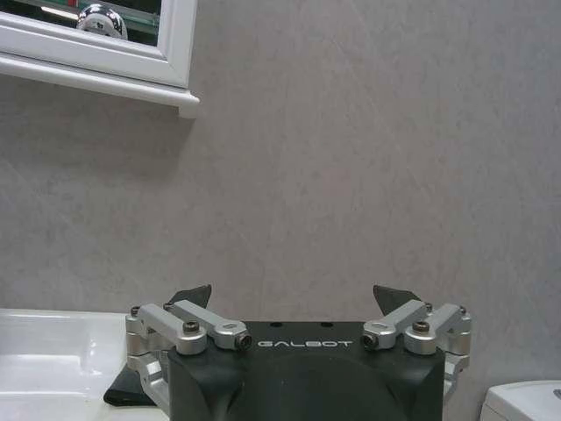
1. How far back from the lens is point (34, 166)?
(a) 0.294 m (b) 0.564 m
b
2. what depth is point (481, 198) at
(a) 0.812 m (b) 1.732 m
a
3. Point (20, 196) and point (392, 261): which one is nearer to the camera?
(a) point (20, 196) (b) point (392, 261)
a
4. What is the direct line distance between point (20, 196) and point (202, 189)?
(a) 0.450 m (b) 0.128 m (c) 0.194 m (d) 0.296 m
d
5. Find out if point (325, 124) is farther than 0.4 m from the camera
(a) No (b) Yes
b
6. depth of point (202, 189)
(a) 1.260 m (b) 0.644 m
b
7. Report the depth value at point (285, 274).
(a) 1.308 m (b) 2.420 m (c) 0.707 m (d) 4.476 m
c
